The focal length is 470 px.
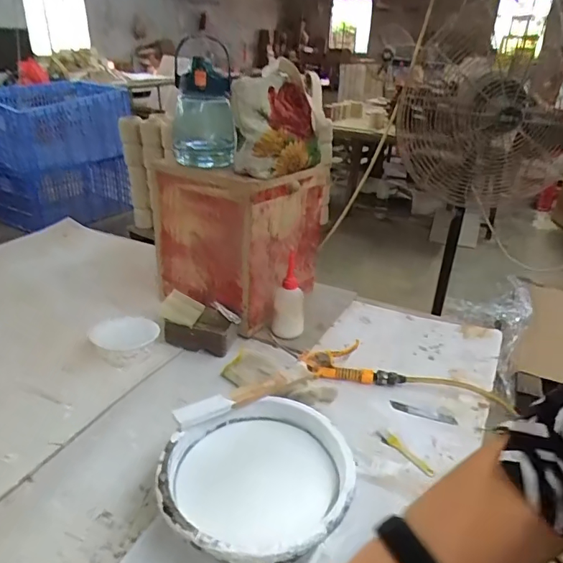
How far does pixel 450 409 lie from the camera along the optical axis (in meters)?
0.755

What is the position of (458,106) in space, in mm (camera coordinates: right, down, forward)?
(453, -448, 1204)

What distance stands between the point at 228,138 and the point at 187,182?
13.2 centimetres

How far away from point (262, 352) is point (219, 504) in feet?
1.212

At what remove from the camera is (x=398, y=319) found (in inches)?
40.47

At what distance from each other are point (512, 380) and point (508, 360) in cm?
12.4

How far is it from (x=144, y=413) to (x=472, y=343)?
2.074 ft

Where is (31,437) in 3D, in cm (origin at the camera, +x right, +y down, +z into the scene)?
(-35.2, 22.0, 66.1)

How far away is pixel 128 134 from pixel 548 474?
2813 millimetres

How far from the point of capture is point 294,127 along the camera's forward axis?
83.7 cm

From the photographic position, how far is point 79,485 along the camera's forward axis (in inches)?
24.14

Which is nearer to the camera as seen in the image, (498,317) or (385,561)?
(385,561)

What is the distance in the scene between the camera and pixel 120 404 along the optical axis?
29.10 inches

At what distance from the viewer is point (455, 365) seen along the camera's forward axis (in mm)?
866

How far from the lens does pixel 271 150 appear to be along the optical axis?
2.675 ft

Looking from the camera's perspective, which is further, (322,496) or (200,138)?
(200,138)

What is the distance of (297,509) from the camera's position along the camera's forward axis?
54.3 centimetres

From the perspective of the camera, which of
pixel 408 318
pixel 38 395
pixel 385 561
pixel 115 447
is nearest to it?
pixel 385 561

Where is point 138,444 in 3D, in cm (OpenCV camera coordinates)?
(-20.5, 23.5, 67.8)

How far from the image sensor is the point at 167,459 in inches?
21.75

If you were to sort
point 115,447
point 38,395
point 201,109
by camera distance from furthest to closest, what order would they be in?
point 201,109 → point 38,395 → point 115,447

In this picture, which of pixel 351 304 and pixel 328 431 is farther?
pixel 351 304

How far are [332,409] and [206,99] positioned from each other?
0.594 metres
